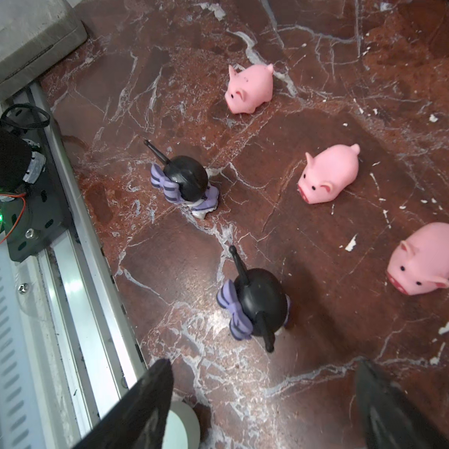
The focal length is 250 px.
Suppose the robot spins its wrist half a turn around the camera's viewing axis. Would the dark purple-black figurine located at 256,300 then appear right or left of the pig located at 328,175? right
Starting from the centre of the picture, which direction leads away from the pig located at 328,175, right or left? left
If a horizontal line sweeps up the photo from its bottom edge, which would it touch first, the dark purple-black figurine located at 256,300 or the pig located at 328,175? the dark purple-black figurine
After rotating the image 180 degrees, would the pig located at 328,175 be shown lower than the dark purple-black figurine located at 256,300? yes
